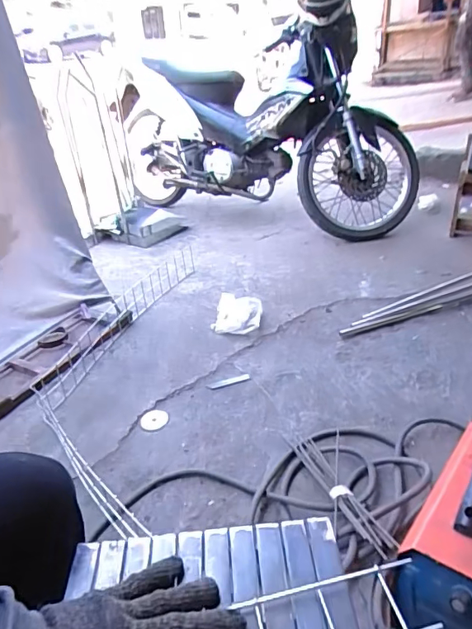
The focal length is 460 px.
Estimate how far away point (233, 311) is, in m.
1.54
